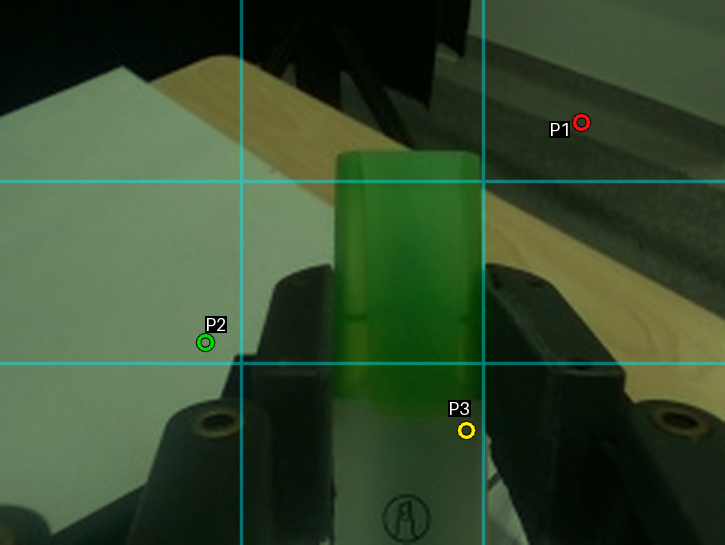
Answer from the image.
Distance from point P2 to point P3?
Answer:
Around 10.0 inches, point to point.
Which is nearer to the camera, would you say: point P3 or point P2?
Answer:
Point P3 is nearer.
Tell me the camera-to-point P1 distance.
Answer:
Roughly 65.3 inches from the viewpoint.
